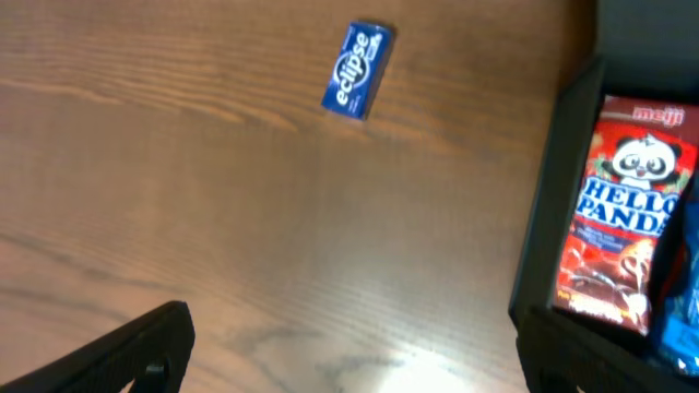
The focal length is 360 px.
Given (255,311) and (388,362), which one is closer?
(388,362)

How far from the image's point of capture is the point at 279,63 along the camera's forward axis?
1.120 feet

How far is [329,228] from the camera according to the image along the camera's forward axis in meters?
0.324

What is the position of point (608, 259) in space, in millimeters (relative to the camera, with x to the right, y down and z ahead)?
(159, 38, 217)

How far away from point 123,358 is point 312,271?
259mm

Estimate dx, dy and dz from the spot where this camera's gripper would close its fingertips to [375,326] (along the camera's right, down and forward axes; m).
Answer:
(0.021, 0.080, 0.216)

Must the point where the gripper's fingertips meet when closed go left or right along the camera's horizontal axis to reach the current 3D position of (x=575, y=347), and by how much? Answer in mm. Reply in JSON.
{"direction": "right", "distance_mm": 46}

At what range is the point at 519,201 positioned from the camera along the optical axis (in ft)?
0.925

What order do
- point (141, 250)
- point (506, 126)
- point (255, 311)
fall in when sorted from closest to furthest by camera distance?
point (506, 126) < point (255, 311) < point (141, 250)

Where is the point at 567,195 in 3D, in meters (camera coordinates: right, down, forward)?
(0.128, -0.001, 0.210)

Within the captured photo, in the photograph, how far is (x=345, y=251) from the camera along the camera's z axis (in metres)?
0.319

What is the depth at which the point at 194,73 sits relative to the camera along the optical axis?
36.7 centimetres

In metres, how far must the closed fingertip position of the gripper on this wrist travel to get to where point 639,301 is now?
0.213

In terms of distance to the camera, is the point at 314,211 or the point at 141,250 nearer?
the point at 314,211

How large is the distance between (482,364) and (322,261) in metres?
0.158

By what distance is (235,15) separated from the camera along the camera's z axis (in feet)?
1.167

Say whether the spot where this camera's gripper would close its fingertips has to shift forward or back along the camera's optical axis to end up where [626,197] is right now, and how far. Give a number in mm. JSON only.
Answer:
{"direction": "forward", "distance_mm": 118}

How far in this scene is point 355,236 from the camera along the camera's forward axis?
31.7 centimetres

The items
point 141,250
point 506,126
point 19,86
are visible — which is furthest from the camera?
point 19,86

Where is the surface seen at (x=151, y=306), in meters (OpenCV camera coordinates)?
(-0.214, 0.116, 0.375)

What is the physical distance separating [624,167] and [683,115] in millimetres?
41

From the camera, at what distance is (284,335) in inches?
13.12

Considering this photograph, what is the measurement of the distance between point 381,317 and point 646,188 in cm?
21.1

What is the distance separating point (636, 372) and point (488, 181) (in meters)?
0.241

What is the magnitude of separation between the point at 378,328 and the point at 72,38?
47.6cm

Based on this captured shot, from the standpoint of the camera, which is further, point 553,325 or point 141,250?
point 141,250

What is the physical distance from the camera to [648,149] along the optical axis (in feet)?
0.682
